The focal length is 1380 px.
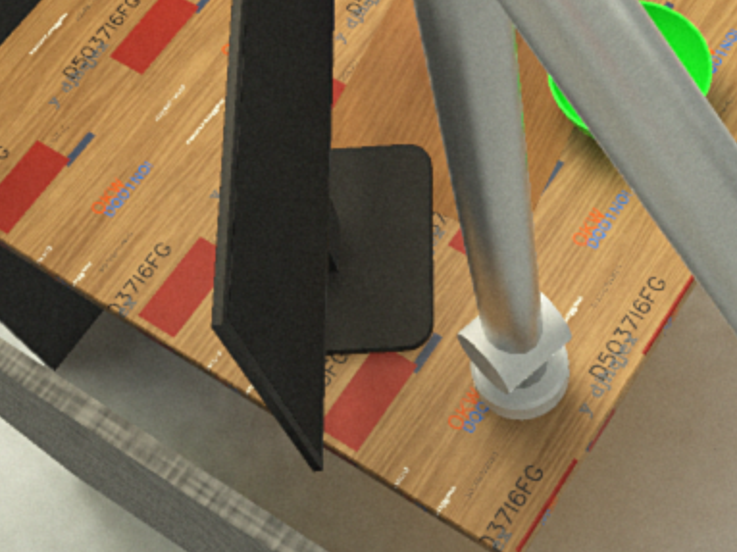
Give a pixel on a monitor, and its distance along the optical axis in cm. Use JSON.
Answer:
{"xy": [295, 170], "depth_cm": 110.6}

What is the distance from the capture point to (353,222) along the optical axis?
4.418 ft

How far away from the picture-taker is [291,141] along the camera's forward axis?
1.098 m

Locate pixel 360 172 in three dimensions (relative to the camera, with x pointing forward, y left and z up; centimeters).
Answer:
(136.9, 0.7, 10.3)

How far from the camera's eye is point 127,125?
1.449 meters

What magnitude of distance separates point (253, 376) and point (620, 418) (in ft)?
3.865

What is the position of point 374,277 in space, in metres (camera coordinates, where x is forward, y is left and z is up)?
(1.318, -0.006, -0.002)

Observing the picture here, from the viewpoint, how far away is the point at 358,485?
2.048 m

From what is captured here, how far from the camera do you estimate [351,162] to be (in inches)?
54.13

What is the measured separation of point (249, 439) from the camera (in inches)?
82.97

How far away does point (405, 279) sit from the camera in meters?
1.312

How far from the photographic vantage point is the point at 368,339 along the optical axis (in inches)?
50.87
